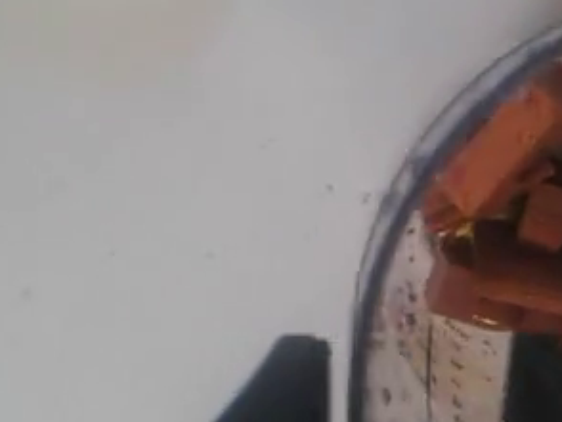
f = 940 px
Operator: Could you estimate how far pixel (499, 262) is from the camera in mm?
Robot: Around 209 mm
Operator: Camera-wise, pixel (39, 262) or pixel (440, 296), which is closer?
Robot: Pixel (440, 296)
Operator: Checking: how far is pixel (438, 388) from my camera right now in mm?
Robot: Around 243 mm
